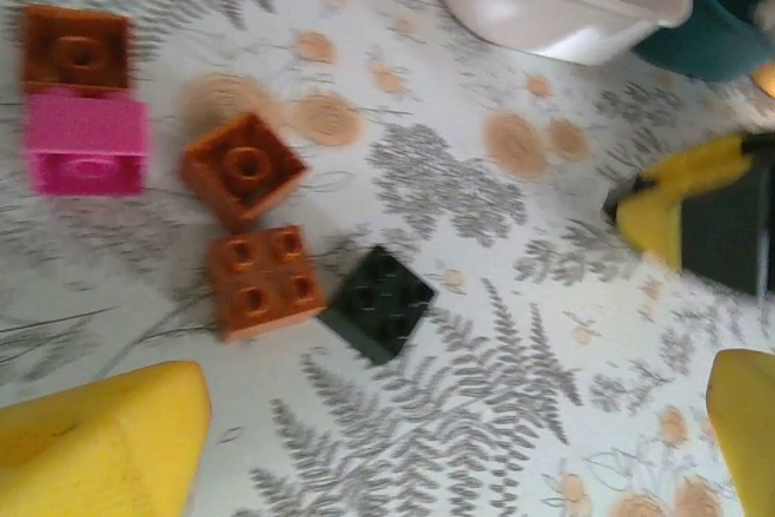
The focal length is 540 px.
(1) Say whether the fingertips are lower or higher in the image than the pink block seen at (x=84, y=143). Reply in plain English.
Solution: In the image, the fingertips appear lower than the pink block seen at (x=84, y=143).
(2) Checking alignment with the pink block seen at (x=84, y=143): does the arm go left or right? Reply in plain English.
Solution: Left, judging by the image.
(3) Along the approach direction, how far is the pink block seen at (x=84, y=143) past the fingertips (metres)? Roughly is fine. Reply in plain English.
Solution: 0.08 m from the fingertips.
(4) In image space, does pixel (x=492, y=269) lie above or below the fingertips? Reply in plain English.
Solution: Pixel (x=492, y=269) appears above the fingertips in the picture.
